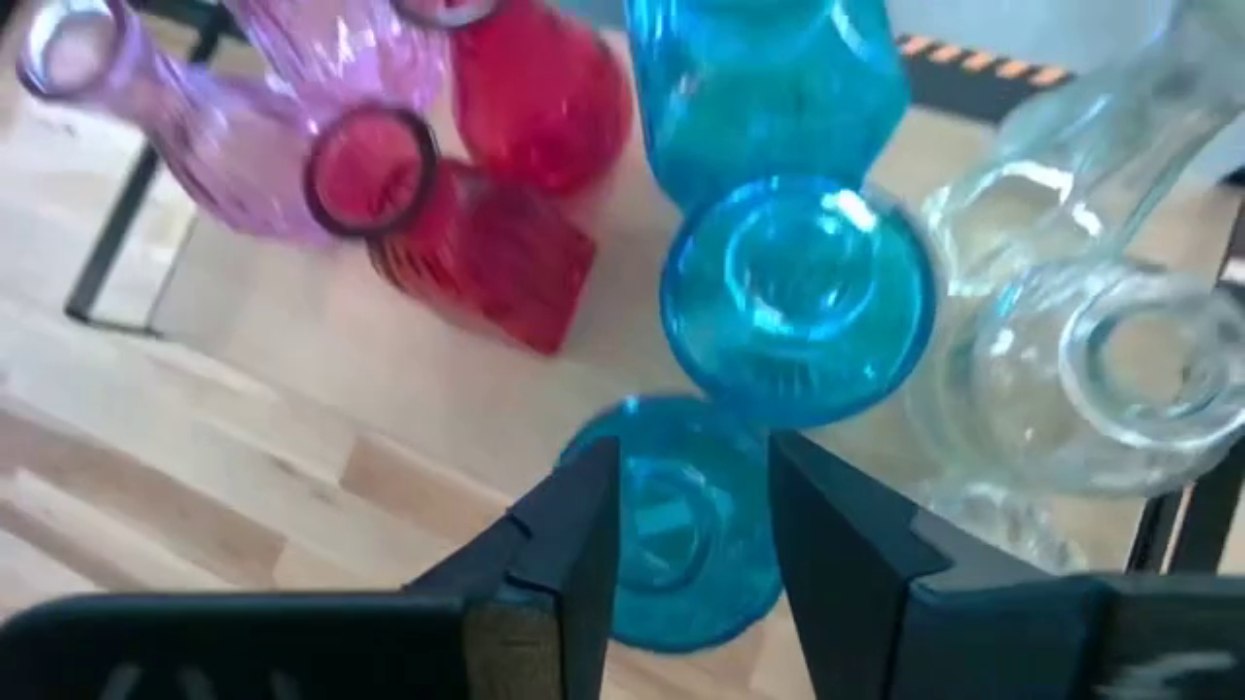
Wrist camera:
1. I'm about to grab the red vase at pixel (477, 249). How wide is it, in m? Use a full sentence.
The red vase at pixel (477, 249) has a width of 0.045 m.
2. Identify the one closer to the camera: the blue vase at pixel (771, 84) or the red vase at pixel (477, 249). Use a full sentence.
Checking the blue vase at pixel (771, 84) against the red vase at pixel (477, 249), the one with less depth is the blue vase.
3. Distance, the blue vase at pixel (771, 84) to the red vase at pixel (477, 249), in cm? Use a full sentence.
Taking depth into account, the blue vase at pixel (771, 84) and the red vase at pixel (477, 249) are 9.3 cm apart.
